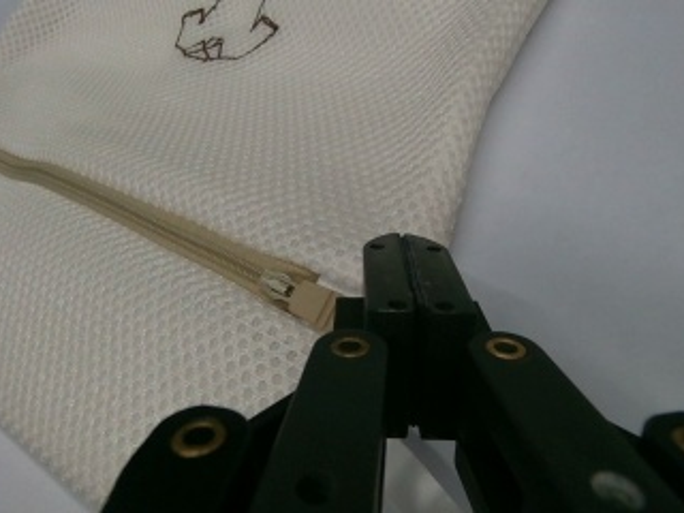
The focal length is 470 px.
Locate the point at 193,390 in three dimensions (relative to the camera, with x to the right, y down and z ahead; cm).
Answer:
(-3.8, 3.4, 12.1)

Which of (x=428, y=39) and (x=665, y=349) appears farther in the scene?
(x=428, y=39)

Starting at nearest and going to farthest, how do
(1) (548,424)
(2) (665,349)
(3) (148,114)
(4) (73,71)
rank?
(1) (548,424) → (2) (665,349) → (3) (148,114) → (4) (73,71)

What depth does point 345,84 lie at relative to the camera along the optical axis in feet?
0.610

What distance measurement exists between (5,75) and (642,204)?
1.058 feet

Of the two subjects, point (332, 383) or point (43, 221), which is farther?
point (43, 221)

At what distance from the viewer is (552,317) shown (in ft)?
0.387

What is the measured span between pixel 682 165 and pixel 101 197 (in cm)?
20.1

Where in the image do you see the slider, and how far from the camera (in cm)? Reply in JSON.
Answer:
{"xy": [281, 287], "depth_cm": 12.8}

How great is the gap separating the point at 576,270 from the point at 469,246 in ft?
0.096

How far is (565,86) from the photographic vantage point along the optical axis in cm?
15.2

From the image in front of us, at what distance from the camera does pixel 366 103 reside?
177 mm

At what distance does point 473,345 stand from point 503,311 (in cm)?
5.5

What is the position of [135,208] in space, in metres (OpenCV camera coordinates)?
(-0.077, -0.018, 0.178)

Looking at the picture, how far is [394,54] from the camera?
18.5 cm

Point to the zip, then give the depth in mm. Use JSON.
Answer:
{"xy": [120, 214], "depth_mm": 179}

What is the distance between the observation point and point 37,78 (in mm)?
256

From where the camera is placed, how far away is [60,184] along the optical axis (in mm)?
199

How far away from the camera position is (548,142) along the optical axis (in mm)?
144
